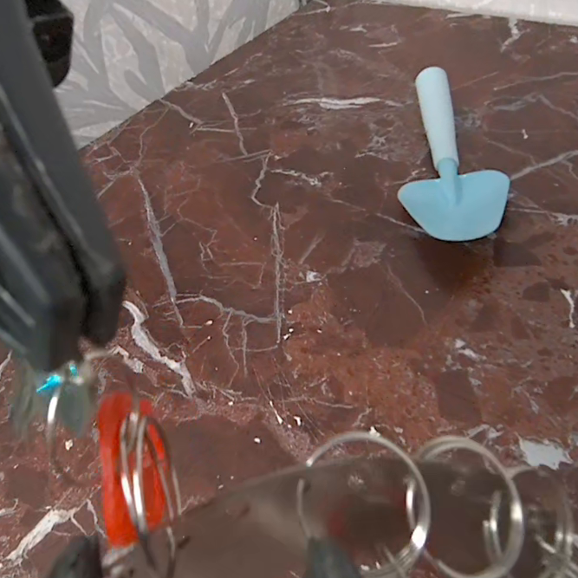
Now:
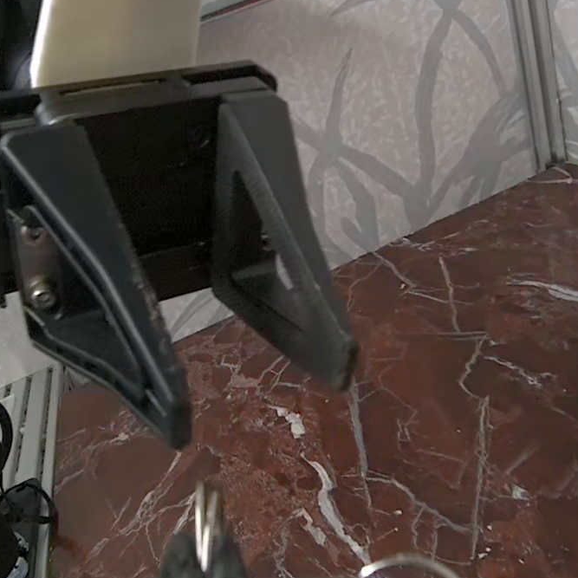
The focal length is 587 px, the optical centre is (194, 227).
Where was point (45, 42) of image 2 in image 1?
out of view
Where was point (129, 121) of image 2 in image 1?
moved
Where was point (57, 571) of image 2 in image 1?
out of view
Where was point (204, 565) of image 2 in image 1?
on the gripper
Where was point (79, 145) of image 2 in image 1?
moved
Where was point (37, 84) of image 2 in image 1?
out of view
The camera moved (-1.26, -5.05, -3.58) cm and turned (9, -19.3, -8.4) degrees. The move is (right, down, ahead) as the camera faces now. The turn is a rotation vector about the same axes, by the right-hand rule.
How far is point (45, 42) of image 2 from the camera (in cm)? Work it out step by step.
Same point in image 1: out of view, so can't triangulate
Estimated depth ≈ 16.5 cm
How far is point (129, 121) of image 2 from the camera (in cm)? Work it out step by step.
Same point in image 1: it moved, so can't triangulate
Estimated depth ≈ 16.6 cm
